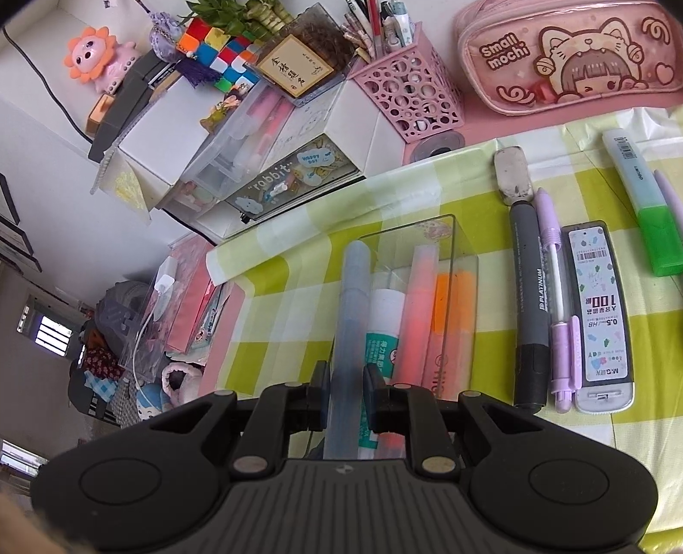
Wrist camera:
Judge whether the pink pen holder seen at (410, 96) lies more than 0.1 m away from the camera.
Yes.
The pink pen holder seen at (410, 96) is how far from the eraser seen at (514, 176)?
0.130 m.
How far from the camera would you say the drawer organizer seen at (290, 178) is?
0.268 m.
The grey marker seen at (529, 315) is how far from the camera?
0.144 m.
